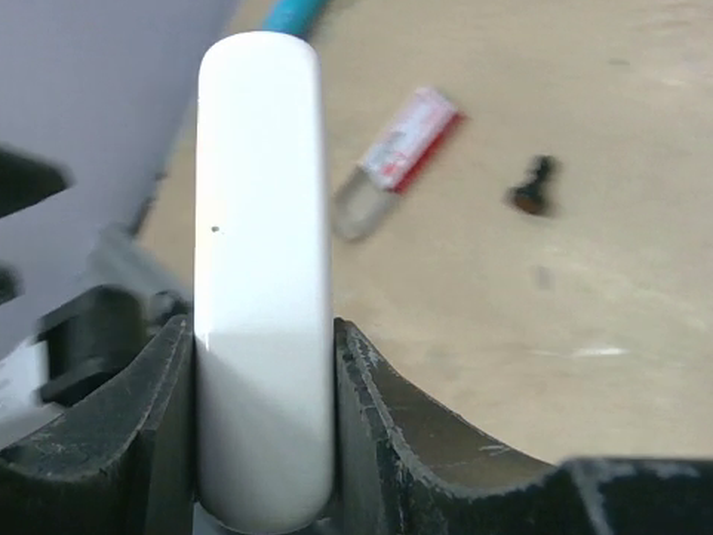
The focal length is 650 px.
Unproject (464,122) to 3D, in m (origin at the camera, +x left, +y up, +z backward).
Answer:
(-0.069, 0.095, -0.430)

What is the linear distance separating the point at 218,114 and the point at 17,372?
37.1 cm

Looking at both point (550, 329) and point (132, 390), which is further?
point (550, 329)

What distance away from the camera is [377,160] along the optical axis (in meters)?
0.45

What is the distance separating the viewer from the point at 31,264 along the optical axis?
0.68 metres

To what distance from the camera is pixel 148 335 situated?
431 millimetres

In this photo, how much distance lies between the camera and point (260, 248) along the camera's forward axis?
0.417 feet

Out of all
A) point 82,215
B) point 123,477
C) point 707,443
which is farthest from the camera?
point 82,215

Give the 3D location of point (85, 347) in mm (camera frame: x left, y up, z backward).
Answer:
(178, -53, -404)

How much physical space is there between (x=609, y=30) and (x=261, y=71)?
30.7cm

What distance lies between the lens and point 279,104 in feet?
0.44

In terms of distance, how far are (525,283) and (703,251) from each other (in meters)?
0.09

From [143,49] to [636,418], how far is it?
1.917ft

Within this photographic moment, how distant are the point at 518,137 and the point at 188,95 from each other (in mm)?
445

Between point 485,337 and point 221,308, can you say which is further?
point 485,337

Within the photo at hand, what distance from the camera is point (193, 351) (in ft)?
0.39

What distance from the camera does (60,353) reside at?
1.351 ft

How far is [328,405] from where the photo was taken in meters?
0.12

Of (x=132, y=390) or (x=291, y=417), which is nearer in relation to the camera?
(x=132, y=390)

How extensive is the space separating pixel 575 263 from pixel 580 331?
0.04 metres

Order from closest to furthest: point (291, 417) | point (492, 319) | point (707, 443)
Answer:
point (291, 417) < point (707, 443) < point (492, 319)

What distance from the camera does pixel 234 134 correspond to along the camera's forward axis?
131mm

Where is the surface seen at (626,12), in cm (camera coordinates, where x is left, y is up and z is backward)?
(-14.9, 14.2, -37.6)
